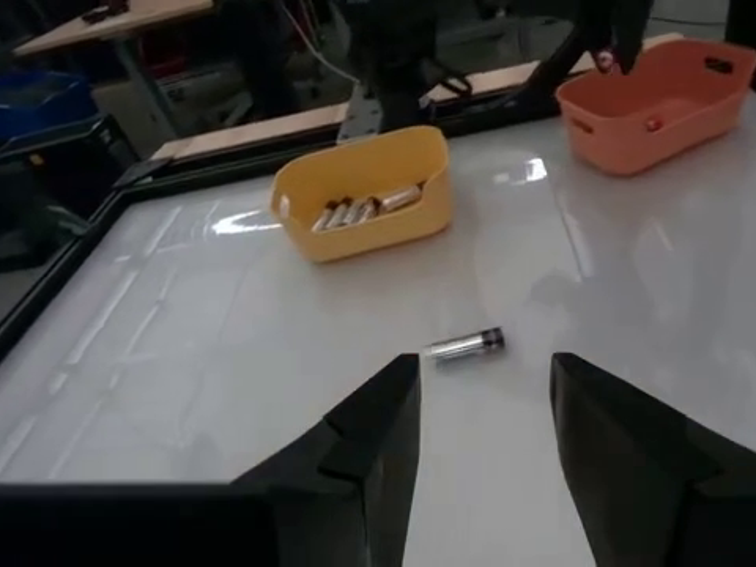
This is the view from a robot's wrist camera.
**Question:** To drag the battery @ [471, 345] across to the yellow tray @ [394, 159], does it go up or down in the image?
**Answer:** up

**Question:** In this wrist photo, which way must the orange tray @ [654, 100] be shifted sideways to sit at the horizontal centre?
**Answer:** left

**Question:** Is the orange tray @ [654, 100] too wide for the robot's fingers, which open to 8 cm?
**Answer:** yes

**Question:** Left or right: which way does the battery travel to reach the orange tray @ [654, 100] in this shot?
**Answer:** right

